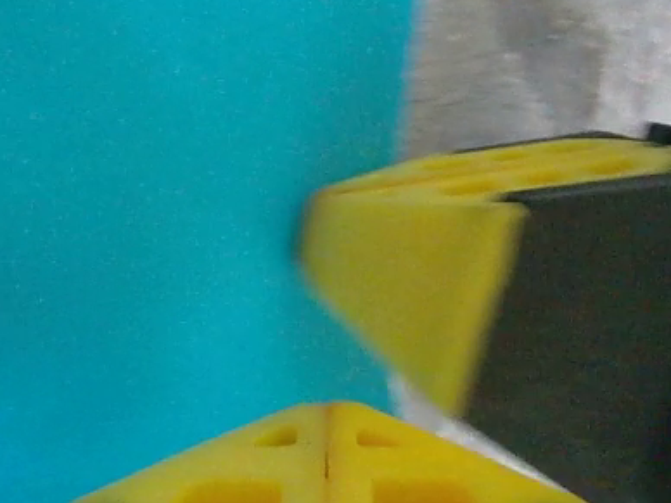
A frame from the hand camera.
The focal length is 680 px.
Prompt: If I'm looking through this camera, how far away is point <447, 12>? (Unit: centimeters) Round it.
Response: About 14cm.

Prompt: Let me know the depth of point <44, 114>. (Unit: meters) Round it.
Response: About 0.08m.

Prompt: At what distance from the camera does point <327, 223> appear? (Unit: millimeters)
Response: About 118mm.

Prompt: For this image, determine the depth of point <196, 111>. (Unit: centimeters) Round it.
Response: About 10cm.

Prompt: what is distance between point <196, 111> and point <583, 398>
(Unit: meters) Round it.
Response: About 0.07m.

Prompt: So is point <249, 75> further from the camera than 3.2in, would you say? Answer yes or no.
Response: Yes.

